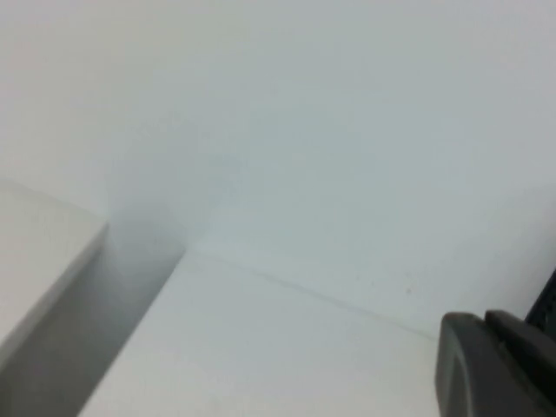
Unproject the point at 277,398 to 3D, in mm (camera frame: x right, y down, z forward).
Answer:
(2, 150, 431)

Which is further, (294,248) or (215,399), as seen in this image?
(294,248)

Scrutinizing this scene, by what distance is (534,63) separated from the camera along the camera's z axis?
19.52 inches

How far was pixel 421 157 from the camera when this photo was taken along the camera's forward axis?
53.8cm

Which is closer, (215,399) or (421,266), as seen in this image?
(215,399)

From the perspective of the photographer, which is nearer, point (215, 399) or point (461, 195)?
point (215, 399)

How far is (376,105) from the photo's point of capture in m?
0.521

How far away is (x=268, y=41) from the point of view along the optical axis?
1.675ft

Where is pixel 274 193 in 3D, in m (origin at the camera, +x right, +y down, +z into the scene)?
(-0.001, -0.024, 0.574)

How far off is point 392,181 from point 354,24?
0.529 ft

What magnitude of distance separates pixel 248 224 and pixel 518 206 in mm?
288

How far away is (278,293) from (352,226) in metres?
0.112

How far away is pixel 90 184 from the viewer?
0.595 m

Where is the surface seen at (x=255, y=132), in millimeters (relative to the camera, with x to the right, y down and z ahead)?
(-20, -87, 548)

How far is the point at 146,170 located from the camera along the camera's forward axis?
58.4cm

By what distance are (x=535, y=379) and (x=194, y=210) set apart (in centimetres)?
52.5

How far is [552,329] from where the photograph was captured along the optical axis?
0.547 m

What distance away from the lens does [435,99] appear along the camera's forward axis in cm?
51.4

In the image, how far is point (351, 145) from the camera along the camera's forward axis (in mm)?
540

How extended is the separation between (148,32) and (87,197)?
0.661 feet

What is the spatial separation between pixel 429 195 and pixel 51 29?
422 mm
